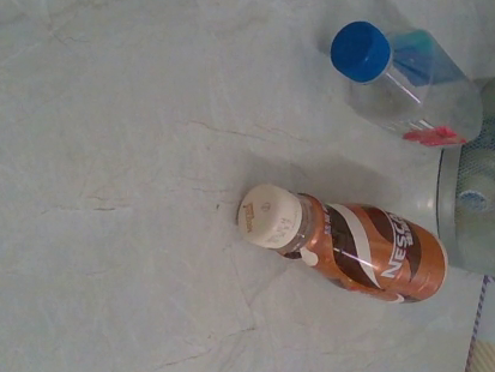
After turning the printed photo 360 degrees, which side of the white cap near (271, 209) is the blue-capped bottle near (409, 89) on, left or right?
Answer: Right
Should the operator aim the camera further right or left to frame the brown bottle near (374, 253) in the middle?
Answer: Right
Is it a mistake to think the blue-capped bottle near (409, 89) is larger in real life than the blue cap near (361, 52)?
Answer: No
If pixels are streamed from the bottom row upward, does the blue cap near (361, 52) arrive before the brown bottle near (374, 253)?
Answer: No
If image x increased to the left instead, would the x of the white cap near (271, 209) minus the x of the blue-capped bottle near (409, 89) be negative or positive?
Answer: Positive
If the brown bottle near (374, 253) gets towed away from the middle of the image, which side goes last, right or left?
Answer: Left
